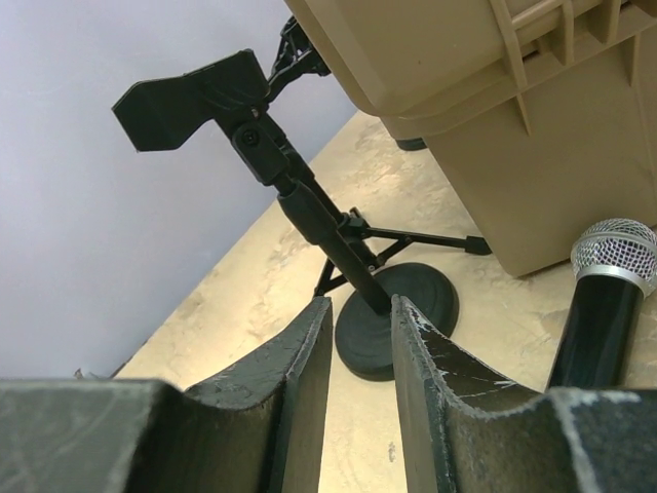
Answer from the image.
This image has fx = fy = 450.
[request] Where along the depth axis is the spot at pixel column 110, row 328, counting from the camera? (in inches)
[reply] about 26.0 inches
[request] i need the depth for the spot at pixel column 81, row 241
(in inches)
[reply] about 24.7 inches
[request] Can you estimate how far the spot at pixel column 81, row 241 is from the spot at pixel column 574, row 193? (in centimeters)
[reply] about 60.7 centimeters
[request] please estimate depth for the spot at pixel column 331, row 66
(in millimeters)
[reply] about 189 millimeters
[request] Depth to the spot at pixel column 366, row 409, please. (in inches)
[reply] about 12.8 inches
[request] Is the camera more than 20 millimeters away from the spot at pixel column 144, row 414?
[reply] yes
